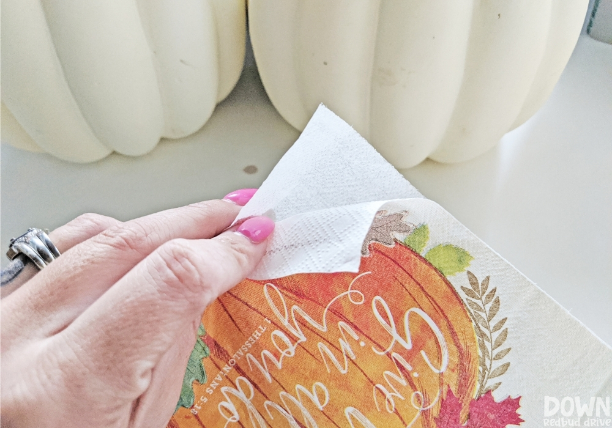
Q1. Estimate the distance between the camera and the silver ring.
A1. 24.7 centimeters

